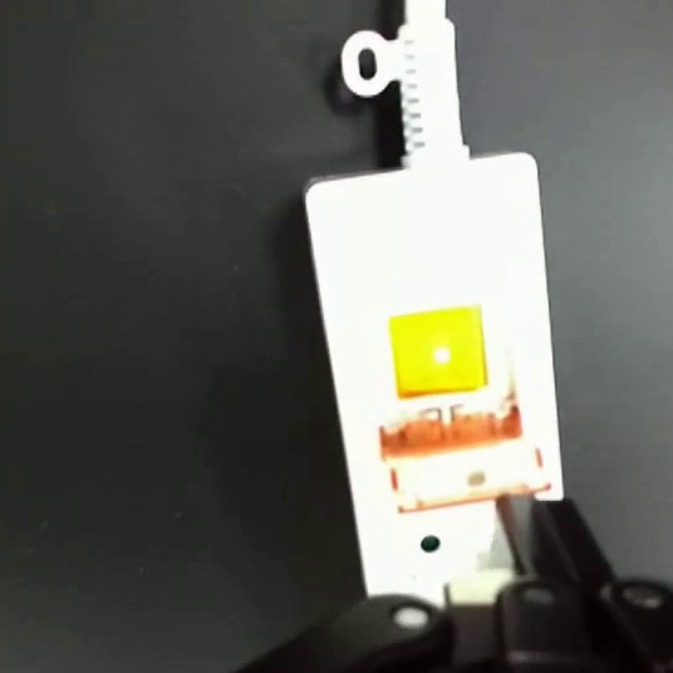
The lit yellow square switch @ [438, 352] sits 21 cm from the camera.
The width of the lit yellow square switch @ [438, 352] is 2 cm.
